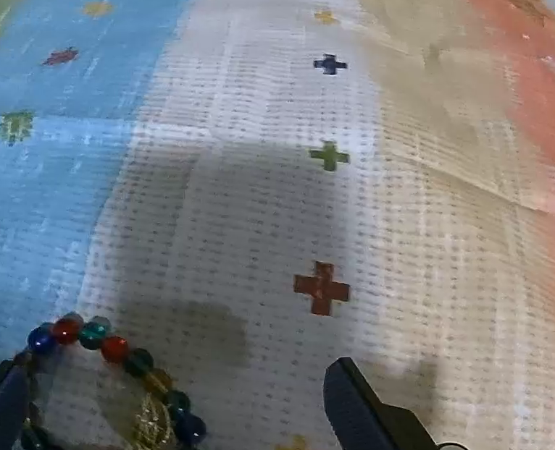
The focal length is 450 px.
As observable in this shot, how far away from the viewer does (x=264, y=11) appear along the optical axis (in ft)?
0.802

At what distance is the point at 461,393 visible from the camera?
14.2 cm

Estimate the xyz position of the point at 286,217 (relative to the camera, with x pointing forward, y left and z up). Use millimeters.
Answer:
(168, -3, 3)

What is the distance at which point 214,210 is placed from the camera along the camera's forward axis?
167 mm

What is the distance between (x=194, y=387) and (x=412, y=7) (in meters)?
0.277

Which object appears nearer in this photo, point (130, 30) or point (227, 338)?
point (227, 338)

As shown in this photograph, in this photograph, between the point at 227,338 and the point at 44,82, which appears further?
the point at 44,82

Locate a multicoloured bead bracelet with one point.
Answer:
(153, 425)

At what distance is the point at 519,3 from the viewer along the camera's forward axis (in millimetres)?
321

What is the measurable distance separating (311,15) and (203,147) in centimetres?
12.6

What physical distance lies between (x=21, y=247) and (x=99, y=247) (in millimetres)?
33

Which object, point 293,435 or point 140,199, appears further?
point 140,199

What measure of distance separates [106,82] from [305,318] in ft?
0.484

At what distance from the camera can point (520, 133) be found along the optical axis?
21.8 cm

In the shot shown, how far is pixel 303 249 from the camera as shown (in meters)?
0.162

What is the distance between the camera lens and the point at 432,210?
7.01 inches

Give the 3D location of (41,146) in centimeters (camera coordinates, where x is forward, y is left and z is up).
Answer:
(17.8, 10.4, 3.7)

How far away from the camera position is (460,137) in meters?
0.206
